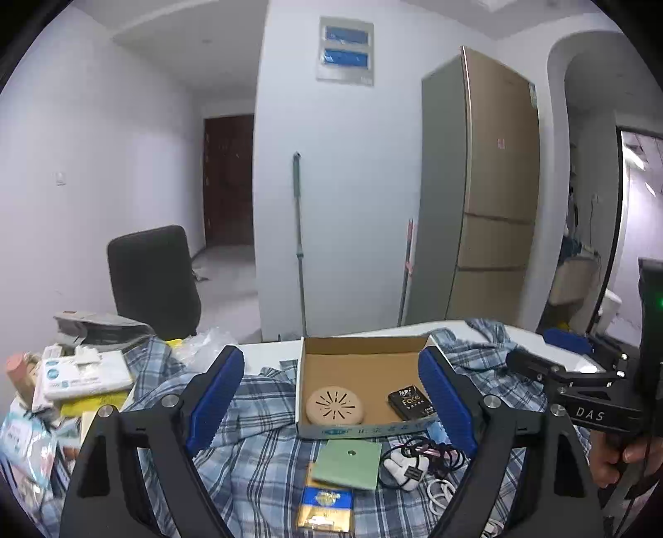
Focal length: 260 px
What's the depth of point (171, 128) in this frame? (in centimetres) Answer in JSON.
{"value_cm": 216.2}
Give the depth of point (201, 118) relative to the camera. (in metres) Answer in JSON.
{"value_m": 3.003}
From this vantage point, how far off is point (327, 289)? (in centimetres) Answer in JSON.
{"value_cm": 152.9}
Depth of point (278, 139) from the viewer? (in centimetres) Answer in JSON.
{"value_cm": 118.3}
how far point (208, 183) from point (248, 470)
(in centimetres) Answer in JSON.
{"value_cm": 412.9}
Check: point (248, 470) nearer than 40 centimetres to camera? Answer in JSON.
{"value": true}
